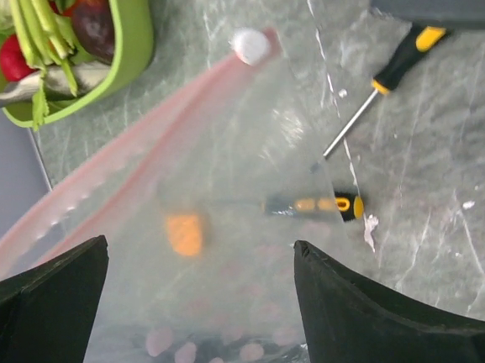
How far would my fingertips travel in a straight line to get to the lime-green tray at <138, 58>? A rough figure will do. Tell me briefly.
=> That's about 0.32 meters.
how far is the screwdriver at <424, 37> in front of gripper along the direction its pointing
A rough figure will do. Tell me briefly.
=> Around 0.18 meters to go.
